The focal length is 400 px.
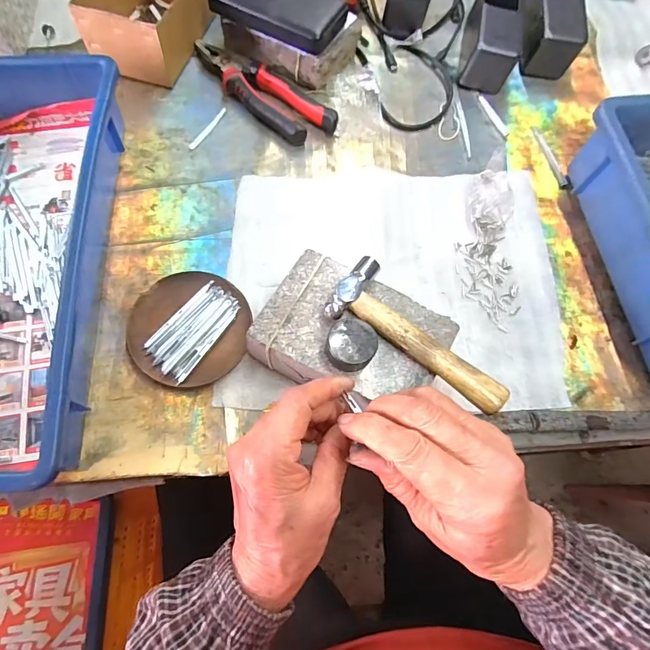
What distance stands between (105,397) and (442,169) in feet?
1.47

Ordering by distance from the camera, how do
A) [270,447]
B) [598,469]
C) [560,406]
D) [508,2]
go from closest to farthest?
[270,447] → [560,406] → [508,2] → [598,469]

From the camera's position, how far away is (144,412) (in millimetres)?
349

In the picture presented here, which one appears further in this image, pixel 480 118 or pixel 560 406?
pixel 480 118

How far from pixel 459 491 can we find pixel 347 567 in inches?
28.37

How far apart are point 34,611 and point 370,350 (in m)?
0.59

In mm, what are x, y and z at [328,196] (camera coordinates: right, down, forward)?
(-1, -141, 457)

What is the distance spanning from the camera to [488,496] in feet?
0.62

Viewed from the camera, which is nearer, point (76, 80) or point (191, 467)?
point (191, 467)

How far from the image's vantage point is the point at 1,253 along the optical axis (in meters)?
0.38

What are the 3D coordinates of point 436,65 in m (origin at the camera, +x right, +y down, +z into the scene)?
(0.138, -0.333, 0.561)

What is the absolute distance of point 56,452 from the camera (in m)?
0.26

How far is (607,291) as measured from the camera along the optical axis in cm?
45.6

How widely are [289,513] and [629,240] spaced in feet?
1.35

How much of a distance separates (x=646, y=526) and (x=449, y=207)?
0.90 metres

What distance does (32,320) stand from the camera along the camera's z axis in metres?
0.36

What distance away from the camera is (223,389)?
0.36 metres

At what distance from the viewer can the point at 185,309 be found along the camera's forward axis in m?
0.38

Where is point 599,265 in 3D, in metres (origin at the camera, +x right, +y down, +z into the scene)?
(0.283, -0.060, 0.464)

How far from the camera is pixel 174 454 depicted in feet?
1.10

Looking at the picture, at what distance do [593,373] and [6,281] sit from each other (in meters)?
0.58

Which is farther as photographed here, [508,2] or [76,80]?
[508,2]

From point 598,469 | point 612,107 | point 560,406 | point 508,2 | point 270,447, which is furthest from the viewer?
point 598,469
